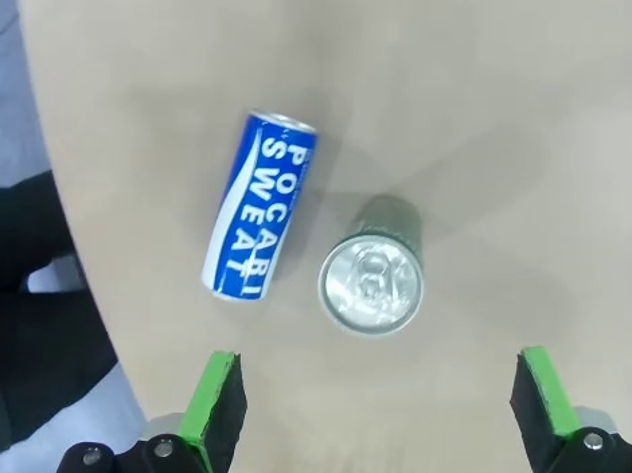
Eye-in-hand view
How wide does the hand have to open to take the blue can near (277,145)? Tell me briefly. I'd put it at 5 cm.
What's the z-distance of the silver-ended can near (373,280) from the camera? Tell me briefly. Its depth is about 24 cm.
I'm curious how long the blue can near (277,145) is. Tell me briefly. 13 cm.
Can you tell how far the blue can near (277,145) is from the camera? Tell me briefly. Its depth is about 31 cm.
